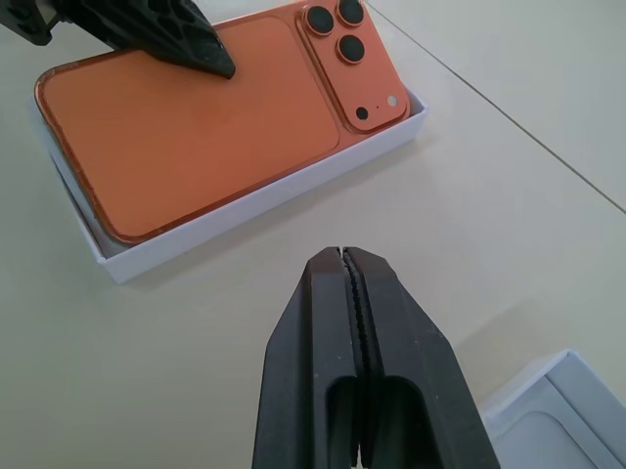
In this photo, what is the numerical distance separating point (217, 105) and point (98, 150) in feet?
0.165

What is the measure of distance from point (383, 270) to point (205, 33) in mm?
131

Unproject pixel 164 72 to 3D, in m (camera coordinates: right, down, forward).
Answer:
(-0.058, -0.066, 0.155)

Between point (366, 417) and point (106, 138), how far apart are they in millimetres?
137

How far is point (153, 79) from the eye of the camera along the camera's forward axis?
15.3 cm

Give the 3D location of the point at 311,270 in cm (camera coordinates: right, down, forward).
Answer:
(0.1, 0.7, 8.0)

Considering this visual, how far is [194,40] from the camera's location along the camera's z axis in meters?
0.154

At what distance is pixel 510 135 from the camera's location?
23.9cm

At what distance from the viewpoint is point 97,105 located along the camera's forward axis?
0.478ft

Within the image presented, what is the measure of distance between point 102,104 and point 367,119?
0.116 m

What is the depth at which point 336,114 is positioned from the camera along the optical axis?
7.29 inches

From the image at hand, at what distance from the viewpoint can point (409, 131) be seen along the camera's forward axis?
212 mm

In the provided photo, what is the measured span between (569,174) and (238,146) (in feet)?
0.640

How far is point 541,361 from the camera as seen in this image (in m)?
0.161

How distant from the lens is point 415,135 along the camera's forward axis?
0.222 m

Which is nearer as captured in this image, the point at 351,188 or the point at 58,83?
the point at 58,83

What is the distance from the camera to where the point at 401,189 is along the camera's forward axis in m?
0.207

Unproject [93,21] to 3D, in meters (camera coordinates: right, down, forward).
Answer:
(-0.084, -0.084, 0.150)

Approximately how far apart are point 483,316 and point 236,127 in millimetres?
138

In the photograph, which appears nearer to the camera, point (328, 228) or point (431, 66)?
point (328, 228)
